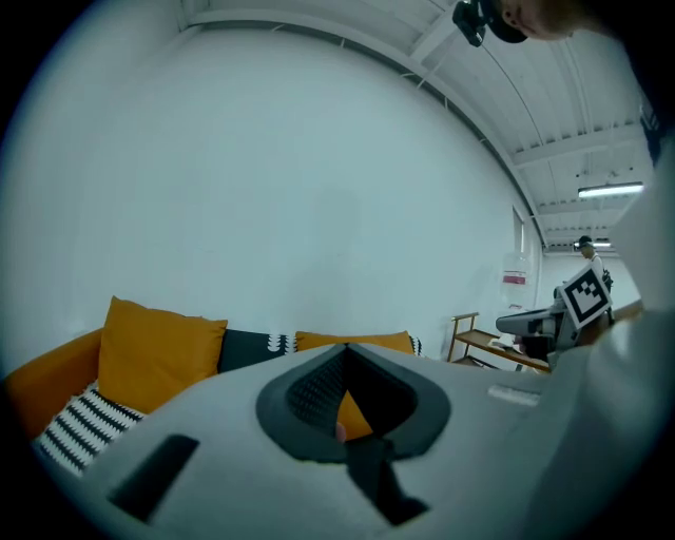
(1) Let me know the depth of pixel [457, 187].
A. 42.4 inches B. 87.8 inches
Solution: A.
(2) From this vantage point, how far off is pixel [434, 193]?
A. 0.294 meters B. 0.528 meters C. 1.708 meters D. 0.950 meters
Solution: D.
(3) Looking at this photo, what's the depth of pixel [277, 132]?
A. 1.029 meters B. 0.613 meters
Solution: B.
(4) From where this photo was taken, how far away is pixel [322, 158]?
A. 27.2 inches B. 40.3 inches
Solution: A.
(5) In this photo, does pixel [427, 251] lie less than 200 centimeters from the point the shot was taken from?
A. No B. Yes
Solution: B.
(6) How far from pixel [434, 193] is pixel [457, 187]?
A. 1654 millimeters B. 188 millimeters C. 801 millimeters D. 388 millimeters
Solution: D.
